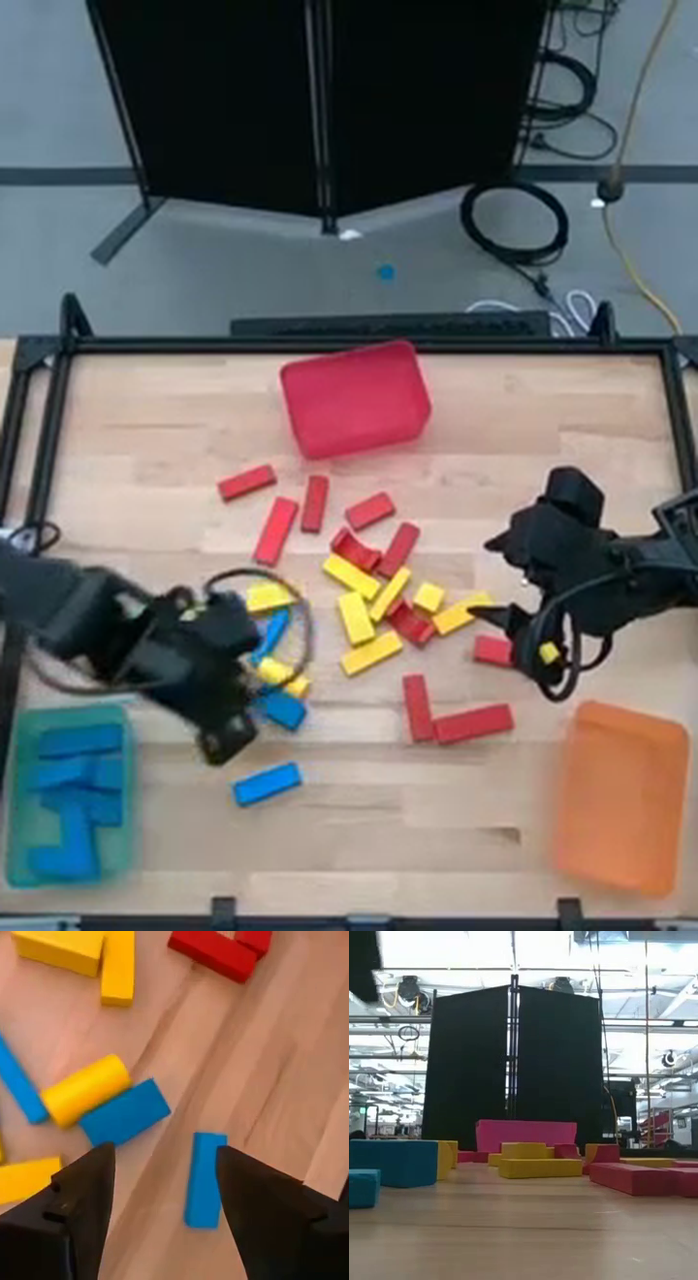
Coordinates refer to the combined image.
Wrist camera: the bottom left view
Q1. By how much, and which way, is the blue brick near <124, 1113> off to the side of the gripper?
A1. Left: 2.1 centimetres.

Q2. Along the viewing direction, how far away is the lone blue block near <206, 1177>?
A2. 24.9 centimetres.

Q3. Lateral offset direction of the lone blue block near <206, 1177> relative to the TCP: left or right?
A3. Right.

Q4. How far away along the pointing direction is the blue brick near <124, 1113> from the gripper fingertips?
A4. 11.2 centimetres.

